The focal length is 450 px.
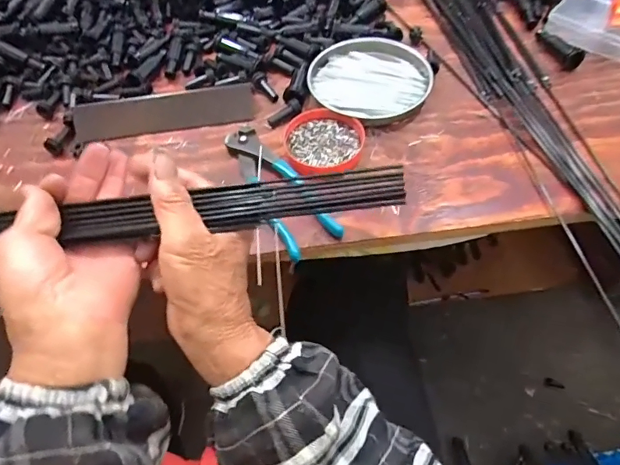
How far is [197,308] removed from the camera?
0.870 ft

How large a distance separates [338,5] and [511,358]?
2.888 ft

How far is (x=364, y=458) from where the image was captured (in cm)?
26.5

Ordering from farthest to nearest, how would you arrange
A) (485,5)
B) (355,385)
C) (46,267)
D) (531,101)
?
1. (485,5)
2. (531,101)
3. (355,385)
4. (46,267)

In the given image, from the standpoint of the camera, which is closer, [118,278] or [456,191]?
[118,278]

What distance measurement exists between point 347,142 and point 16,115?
0.391 meters

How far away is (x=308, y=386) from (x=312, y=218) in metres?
0.183

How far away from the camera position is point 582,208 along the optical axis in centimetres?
40.5

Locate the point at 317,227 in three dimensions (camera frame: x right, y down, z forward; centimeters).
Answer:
(0.6, -0.5, 40.8)

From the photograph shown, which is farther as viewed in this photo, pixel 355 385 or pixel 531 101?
pixel 531 101

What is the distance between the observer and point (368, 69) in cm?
51.7

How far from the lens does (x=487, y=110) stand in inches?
18.86

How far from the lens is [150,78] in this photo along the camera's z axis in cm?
52.7

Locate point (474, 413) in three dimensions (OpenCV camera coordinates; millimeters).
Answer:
(378, 417, 1030)

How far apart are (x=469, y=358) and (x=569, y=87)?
2.497 feet

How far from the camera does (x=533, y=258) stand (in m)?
1.215

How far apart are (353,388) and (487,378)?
866 mm

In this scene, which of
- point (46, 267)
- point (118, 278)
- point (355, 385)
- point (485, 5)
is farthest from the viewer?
point (485, 5)

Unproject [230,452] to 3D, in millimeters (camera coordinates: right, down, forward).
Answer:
(-47, 129, 262)

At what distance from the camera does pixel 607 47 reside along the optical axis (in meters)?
0.518

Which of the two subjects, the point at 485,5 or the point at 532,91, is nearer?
the point at 532,91

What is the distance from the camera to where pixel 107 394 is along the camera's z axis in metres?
0.242

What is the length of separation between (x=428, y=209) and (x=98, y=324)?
290 millimetres
